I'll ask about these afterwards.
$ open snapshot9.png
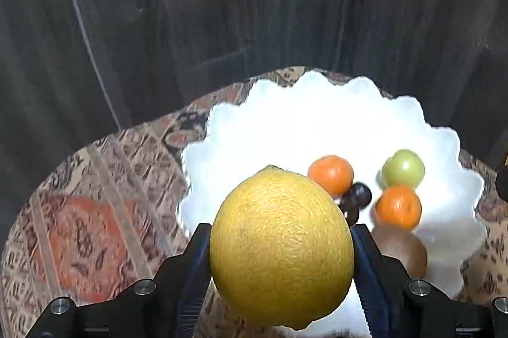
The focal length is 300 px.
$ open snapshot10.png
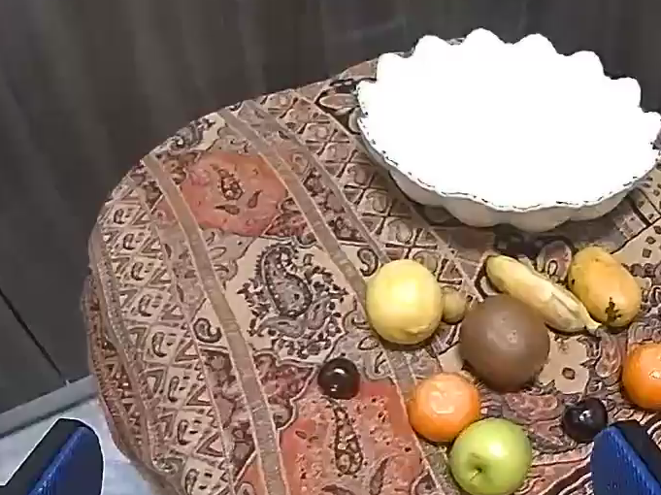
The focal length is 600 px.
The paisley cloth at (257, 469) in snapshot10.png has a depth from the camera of 36 cm.
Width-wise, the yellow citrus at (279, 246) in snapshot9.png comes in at 5 cm.
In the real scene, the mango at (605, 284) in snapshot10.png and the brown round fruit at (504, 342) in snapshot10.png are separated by 10 cm, point to point.
